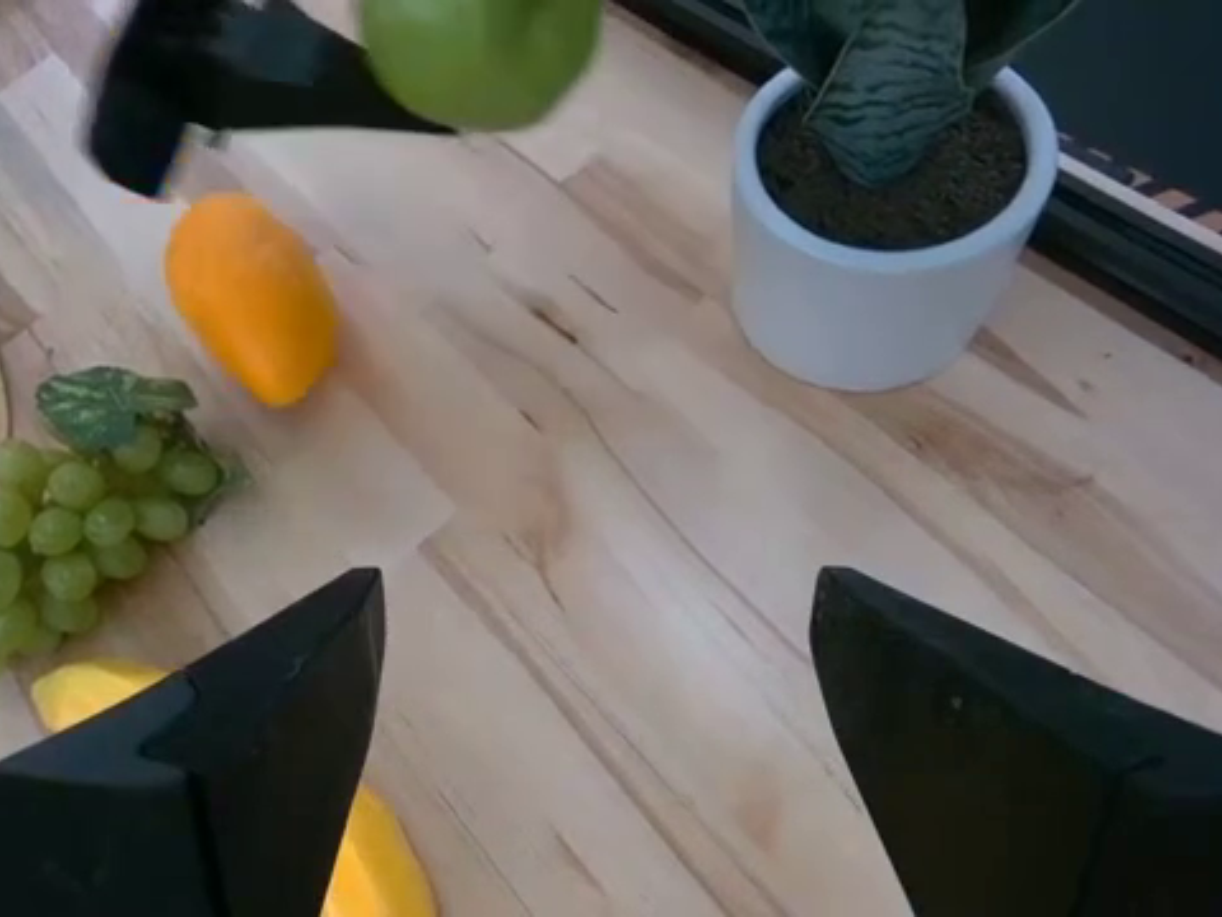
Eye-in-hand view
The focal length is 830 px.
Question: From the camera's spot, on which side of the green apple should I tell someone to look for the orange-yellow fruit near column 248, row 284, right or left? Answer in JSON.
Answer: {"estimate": "left"}

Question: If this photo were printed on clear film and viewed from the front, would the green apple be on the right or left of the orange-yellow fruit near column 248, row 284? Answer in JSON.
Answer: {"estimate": "right"}

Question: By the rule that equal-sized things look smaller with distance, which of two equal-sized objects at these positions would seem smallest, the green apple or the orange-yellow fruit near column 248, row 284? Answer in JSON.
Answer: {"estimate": "the orange-yellow fruit"}

